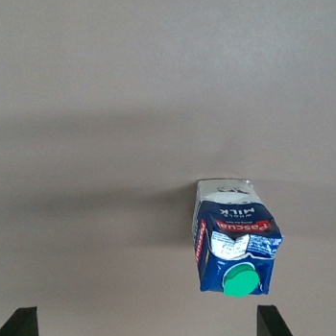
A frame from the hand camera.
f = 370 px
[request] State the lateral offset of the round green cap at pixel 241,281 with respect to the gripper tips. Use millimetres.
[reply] right 74
